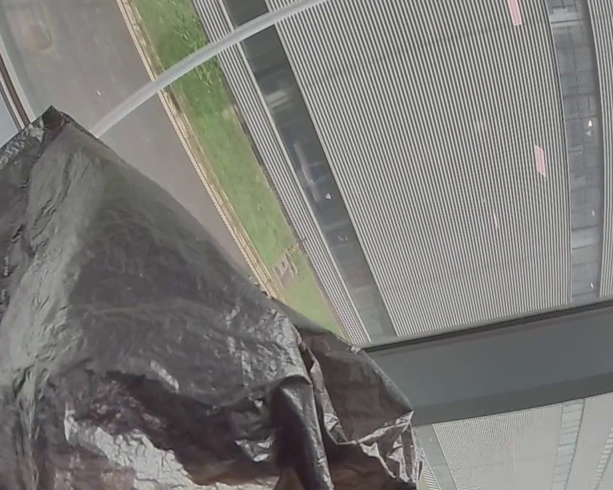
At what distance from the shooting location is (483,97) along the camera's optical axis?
437 millimetres

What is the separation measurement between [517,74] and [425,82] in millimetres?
139

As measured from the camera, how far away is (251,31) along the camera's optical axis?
480mm

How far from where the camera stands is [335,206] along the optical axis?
0.57 metres

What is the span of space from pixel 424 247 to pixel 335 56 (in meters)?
0.32

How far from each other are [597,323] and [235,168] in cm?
68.7

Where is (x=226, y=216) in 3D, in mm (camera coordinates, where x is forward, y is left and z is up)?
(630, 141, 53)

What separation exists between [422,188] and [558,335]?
1.171 feet

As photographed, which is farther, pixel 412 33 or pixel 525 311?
pixel 525 311

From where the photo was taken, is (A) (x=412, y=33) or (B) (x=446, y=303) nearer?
(A) (x=412, y=33)

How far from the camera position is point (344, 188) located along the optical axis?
1.816 feet

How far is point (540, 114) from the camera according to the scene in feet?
1.47

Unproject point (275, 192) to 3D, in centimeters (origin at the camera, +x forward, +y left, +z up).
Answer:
(58.7, 5.1, 8.6)

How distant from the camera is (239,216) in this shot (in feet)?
2.04

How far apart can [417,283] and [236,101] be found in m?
0.42

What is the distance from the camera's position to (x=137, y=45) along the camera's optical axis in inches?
20.59

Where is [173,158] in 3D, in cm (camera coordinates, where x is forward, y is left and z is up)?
(60.1, 22.9, 15.2)

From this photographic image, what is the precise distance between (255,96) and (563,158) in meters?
0.48

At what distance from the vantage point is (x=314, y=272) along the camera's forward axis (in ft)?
2.10

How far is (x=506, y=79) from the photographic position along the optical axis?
1.400 feet
